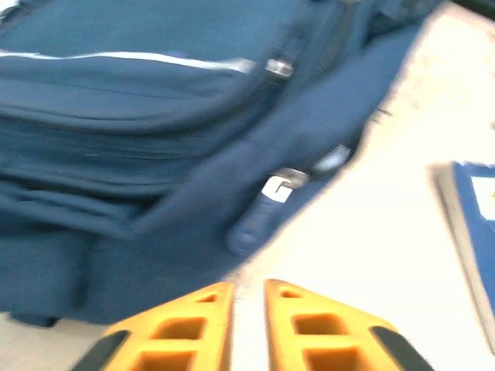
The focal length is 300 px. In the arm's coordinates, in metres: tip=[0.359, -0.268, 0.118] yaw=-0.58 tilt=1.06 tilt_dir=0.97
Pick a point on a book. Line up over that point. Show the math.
Book: at (466, 183)
Where the gripper would land: (240, 337)
Gap right in the image ≈ 0.165 m
Gap up in the image ≈ 0.100 m
Image right, in the arm's axes = (cos(yaw), sin(yaw)) = (cos(-0.58), sin(-0.58)) = (0.836, -0.548)
Image up, in the arm's axes = (-sin(yaw), cos(yaw)) = (0.548, 0.836)
Move = gap right × image right + gap up × image up = 0.165 × (0.836, -0.548) + 0.100 × (0.548, 0.836) = (0.193, -0.007) m
New position = tip + move = (0.359, -0.268) + (0.193, -0.007) = (0.552, -0.275) m
Distance to move = √(0.193² + (-0.007)²) = 0.193 m
Lined up before the move (within 0.02 m)? 0.193 ≥ 0.02, so no
